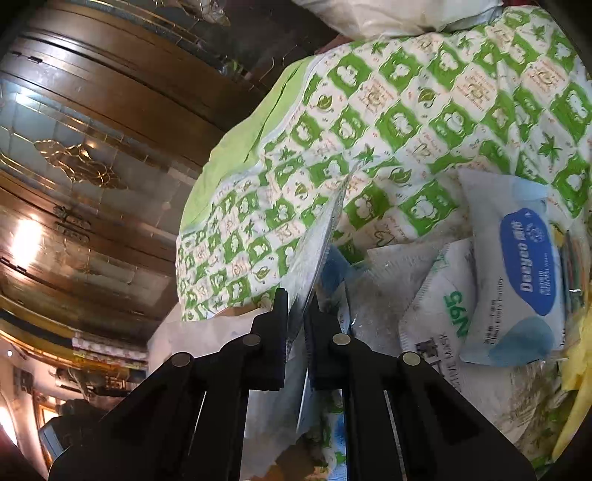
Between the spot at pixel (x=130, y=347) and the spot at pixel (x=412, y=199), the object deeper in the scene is the spot at pixel (x=130, y=347).
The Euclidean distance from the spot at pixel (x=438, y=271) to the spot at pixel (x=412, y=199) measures 8.3 centimeters.
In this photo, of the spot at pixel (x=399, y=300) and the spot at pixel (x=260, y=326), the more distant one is the spot at pixel (x=399, y=300).
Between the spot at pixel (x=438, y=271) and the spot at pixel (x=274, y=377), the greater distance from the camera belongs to the spot at pixel (x=438, y=271).
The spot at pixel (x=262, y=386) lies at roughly 6.7 centimeters from the camera.
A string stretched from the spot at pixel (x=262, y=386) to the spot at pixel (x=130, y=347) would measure 264.5 centimeters.
